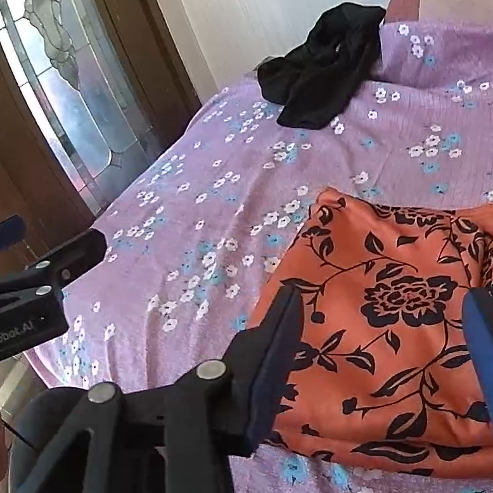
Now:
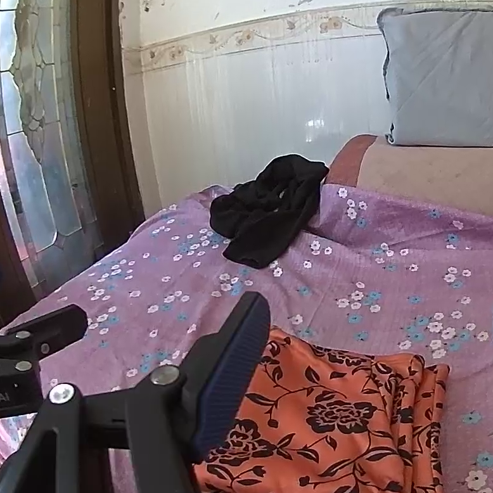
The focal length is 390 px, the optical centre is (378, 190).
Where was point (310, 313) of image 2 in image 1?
[376, 168]
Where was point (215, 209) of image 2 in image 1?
[262, 76]
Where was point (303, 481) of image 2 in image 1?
[348, 407]
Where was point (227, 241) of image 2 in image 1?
[281, 107]
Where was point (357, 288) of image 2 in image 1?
[432, 132]
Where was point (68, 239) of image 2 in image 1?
[124, 155]
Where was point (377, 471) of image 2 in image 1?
[456, 386]
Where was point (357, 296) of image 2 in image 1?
[432, 142]
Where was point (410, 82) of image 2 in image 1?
out of view
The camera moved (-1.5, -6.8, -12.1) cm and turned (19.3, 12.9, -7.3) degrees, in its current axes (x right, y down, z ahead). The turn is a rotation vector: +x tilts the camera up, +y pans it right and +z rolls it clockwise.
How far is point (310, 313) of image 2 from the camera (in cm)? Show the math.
In image 1: (376, 168)
Lens distortion: too large to triangulate
Estimated depth ≈ 64.4 cm
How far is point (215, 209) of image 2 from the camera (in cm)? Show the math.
In image 1: (262, 76)
Lens distortion: too large to triangulate
Estimated depth ≈ 86.9 cm
